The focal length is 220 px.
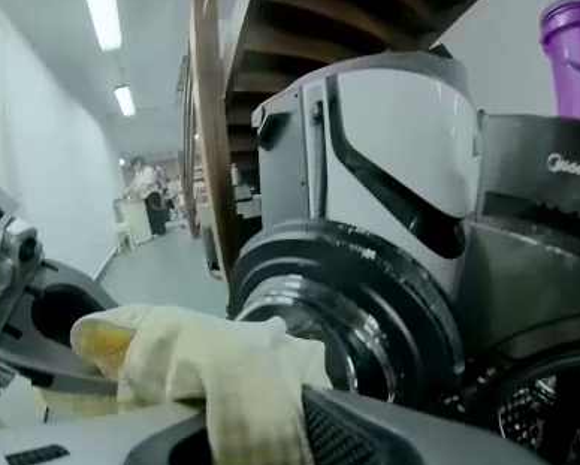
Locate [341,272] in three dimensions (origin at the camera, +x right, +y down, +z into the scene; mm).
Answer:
(68, 51, 286)

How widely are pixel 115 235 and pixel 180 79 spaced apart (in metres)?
2.614

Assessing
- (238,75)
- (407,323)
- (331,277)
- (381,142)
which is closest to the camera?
(407,323)

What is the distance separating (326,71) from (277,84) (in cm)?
100.9

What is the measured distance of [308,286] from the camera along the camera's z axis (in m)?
0.311

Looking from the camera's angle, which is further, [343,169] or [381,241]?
[343,169]

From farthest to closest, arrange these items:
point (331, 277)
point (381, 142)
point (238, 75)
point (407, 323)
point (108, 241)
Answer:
point (108, 241), point (238, 75), point (381, 142), point (331, 277), point (407, 323)

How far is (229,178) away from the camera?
138.5cm

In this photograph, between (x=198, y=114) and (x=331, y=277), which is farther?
(x=198, y=114)

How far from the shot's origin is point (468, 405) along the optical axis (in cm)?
23.0

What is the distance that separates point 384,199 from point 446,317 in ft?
1.049

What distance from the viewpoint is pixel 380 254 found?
0.263 meters

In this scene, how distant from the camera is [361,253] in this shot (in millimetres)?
270

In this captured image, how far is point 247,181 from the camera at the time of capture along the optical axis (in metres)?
1.851

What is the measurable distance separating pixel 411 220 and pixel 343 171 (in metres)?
0.199

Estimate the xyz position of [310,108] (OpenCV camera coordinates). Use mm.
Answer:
(53, -330, 581)

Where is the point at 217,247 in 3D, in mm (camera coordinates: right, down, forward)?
(-491, 92, 1486)

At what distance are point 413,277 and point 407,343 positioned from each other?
86 mm

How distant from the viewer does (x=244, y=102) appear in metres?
1.471

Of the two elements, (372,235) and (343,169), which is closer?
(372,235)

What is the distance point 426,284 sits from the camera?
0.238 meters

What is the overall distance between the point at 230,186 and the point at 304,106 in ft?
2.957

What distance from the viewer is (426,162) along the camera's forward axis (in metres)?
0.442
